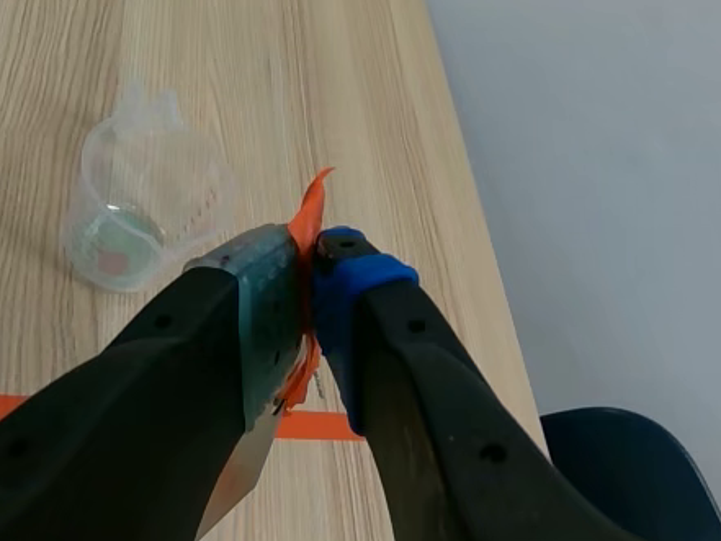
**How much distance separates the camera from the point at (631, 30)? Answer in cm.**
Roughly 82.9 cm.

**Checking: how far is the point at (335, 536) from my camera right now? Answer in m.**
Roughly 0.431 m.

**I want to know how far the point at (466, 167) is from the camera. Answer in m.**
Roughly 0.724 m.

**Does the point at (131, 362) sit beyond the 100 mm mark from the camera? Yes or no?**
No.

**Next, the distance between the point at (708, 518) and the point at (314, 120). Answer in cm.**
Roughly 49.8 cm.

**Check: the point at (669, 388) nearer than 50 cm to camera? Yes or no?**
No.

